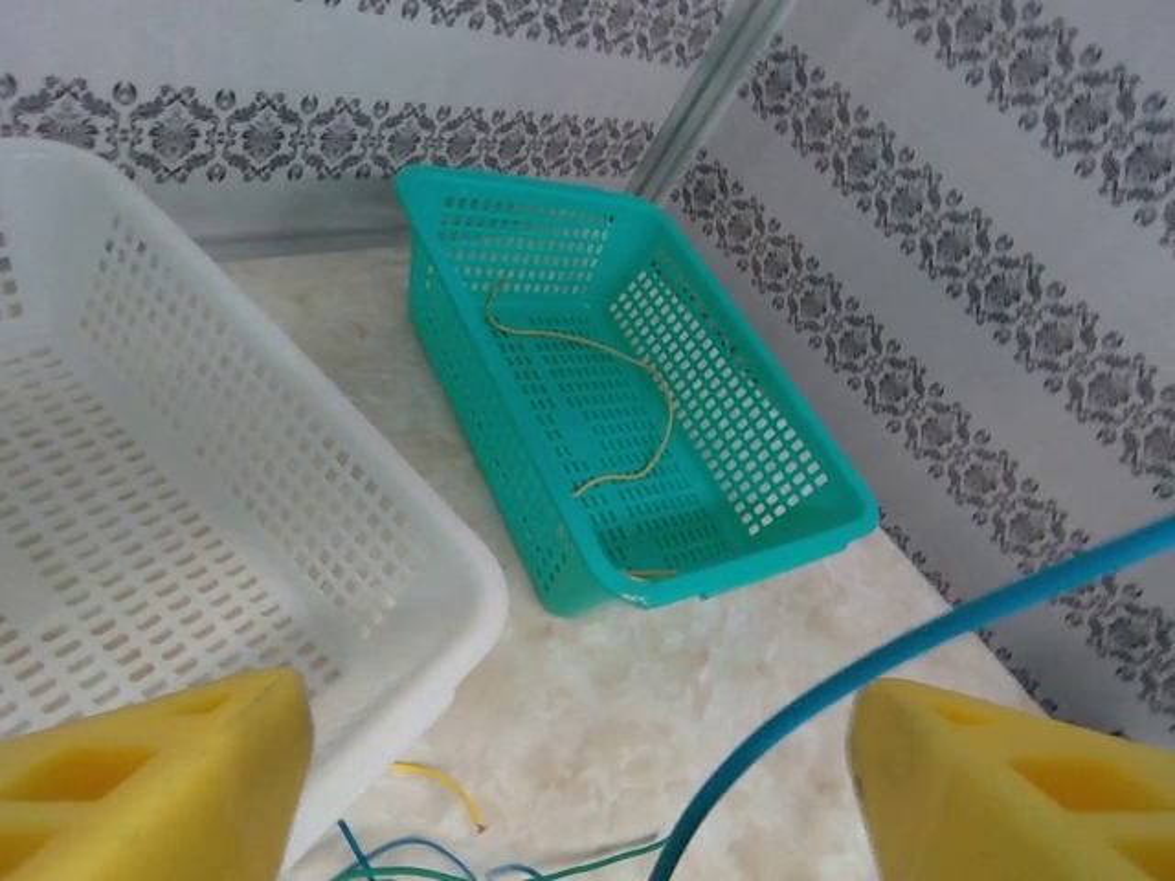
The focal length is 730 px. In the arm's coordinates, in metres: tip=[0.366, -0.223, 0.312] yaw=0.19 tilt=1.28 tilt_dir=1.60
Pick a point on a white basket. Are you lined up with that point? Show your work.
White basket: at (210, 522)
Going straight down, the gripper lands: below the image
Gap right in the image ≈ -0.080 m
Gap up in the image ≈ 0.200 m
Image right, in the arm's axes = (cos(yaw), sin(yaw)) = (cos(0.19), sin(0.19)) = (0.982, 0.189)
Image up, in the arm's axes = (-sin(yaw), cos(yaw)) = (-0.189, 0.982)
Move = gap right × image right + gap up × image up = -0.080 × (0.982, 0.189) + 0.200 × (-0.189, 0.982) = (-0.116, 0.181) m
Goal = tip + move = (0.366, -0.223) + (-0.116, 0.181) = (0.250, -0.042) m
Distance to move = √((-0.116)² + 0.181²) = 0.215 m
Lined up (within 0.02 m)? 0.215 ≥ 0.02, so no
